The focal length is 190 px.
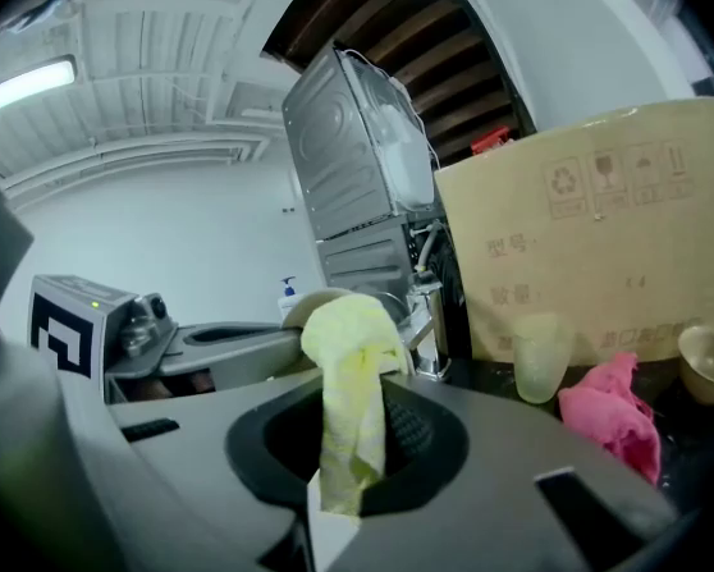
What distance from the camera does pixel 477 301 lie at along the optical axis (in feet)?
0.935

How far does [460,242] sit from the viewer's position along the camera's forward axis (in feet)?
0.882

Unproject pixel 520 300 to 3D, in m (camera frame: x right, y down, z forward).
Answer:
(0.238, 0.024, 0.237)

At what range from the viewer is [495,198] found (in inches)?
8.24

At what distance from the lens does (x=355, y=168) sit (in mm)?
614

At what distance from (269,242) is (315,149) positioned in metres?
1.587

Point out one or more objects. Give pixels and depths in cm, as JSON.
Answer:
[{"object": "yellow cloth", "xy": [349, 394], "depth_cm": 8.6}]

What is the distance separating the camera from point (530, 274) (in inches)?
8.46

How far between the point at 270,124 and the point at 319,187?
146.7cm

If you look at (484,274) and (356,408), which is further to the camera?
(484,274)

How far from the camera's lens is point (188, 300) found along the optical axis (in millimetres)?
1492

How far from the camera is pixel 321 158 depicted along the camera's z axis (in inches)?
27.33

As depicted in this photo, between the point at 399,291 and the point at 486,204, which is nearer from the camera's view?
the point at 486,204

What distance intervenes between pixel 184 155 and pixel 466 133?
2641mm

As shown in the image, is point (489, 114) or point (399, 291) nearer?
point (399, 291)

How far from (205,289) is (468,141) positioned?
9.191ft

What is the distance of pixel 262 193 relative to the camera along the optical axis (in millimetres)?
1966

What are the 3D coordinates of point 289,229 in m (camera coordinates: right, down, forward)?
(-0.820, -0.682, 2.214)
